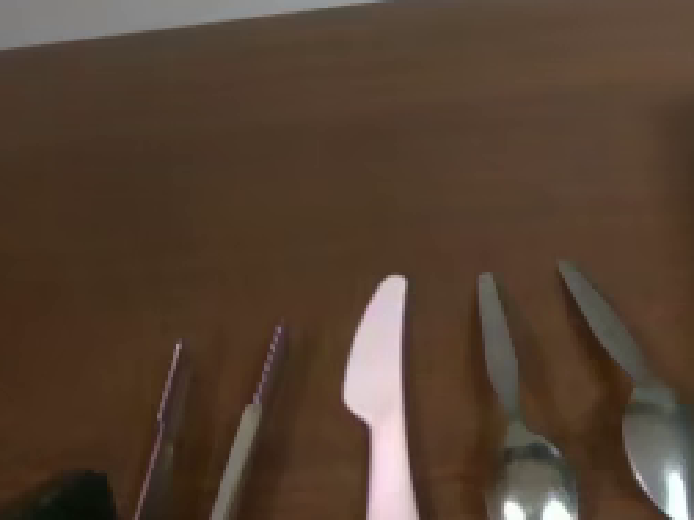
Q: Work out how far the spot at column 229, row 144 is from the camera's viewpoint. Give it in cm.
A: 51.6
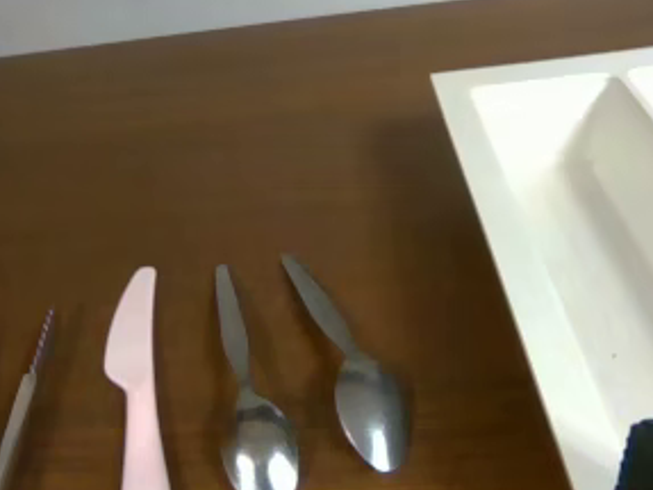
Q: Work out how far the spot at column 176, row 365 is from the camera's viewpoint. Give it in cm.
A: 32.5
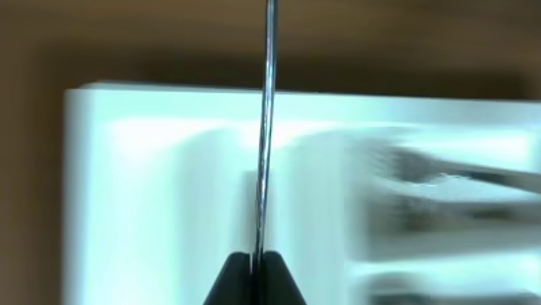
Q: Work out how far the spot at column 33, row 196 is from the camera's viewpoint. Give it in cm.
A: 29.1
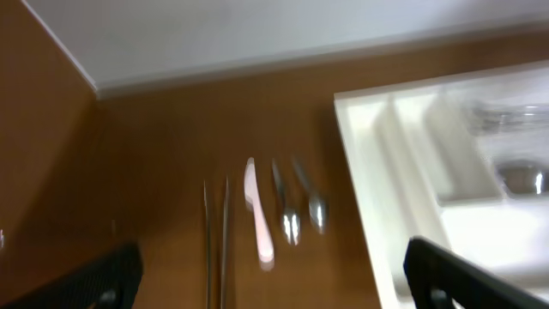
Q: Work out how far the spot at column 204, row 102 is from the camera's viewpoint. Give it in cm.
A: 62.0
